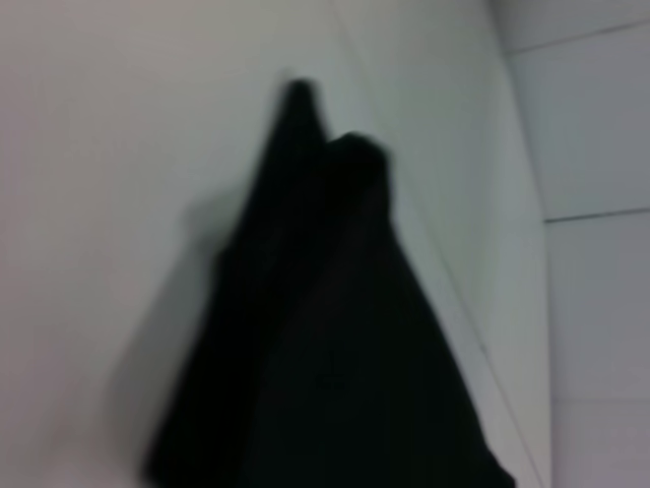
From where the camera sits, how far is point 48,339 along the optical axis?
0.171 m

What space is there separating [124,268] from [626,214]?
117.0cm

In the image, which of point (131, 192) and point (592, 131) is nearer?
point (131, 192)

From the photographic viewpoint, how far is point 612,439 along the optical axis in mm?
977

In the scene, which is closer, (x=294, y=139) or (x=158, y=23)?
(x=158, y=23)

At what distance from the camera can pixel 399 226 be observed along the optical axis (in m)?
0.472

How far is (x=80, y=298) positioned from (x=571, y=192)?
1157 millimetres

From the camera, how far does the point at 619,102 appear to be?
1032mm

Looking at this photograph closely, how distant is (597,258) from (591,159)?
0.605 feet

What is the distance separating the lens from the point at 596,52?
0.977 metres

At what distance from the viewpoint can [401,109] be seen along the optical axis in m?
0.524

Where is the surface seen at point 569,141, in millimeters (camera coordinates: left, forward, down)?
(-447, 1111, -189)

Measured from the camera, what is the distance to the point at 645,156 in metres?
1.097

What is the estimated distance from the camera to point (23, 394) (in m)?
0.162

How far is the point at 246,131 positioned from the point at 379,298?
15.2 cm

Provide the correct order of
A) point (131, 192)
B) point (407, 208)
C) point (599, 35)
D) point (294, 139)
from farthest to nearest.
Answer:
point (599, 35) > point (407, 208) > point (294, 139) > point (131, 192)

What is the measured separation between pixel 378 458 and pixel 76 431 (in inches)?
8.42

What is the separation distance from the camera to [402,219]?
483 millimetres

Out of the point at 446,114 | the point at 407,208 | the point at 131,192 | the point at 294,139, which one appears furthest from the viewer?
the point at 446,114

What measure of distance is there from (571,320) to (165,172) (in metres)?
1.035

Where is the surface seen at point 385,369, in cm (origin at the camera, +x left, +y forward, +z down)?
(-4.1, 38.0, 7.5)

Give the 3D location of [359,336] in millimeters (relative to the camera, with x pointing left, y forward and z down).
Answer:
(-23, 352, 50)

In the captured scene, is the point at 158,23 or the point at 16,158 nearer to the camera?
the point at 16,158
